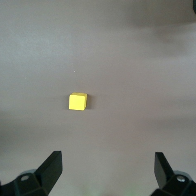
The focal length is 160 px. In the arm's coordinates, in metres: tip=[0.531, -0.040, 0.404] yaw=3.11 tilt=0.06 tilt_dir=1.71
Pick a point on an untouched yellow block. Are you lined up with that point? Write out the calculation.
Untouched yellow block: pixel (78, 102)
Spot straight below the gripper: (115, 95)
Gap right in the image: about -0.121 m
Gap up in the image: about -0.014 m
Image right, in the arm's axes = (cos(yaw), sin(yaw)) = (cos(3.11), sin(3.11)) = (-1.000, 0.032)
Image up, in the arm's axes = (-sin(yaw), cos(yaw)) = (-0.032, -1.000)
Move = gap right * image right + gap up * image up = -0.121 * (-1.000, 0.032) + (-0.014) * (-0.032, -1.000) = (0.121, 0.010) m
New position = tip + move = (0.531, -0.040) + (0.121, 0.010) = (0.652, -0.030) m
Distance to move = sqrt(0.121^2 + 0.010^2) = 0.121 m
Lined up (within 0.02 m)? 0.121 >= 0.02, so no
